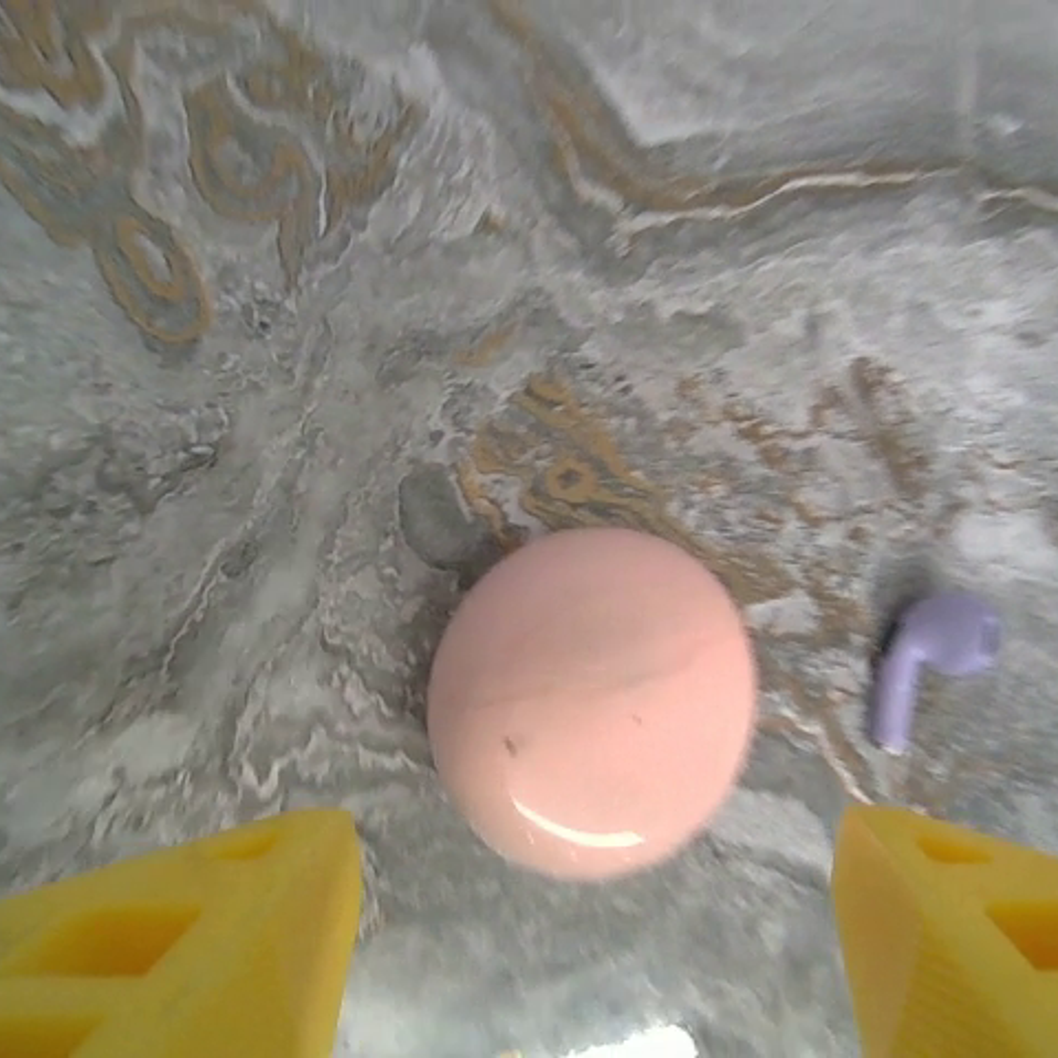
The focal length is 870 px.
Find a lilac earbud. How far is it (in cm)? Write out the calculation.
Position in the image: (951, 629)
Opposite edges: (873, 711), (986, 601)
Span in pixels = sqrt((986 - 873)^2 + (711 - 601)^2) = 158 px
True span ≈ 2.9 cm
Depth = focal length * true span / span in pixels = 870 * 2.9 / 158 = 16.0 cm
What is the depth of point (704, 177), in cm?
14.6
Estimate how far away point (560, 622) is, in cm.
11.3
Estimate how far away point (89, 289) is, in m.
0.10
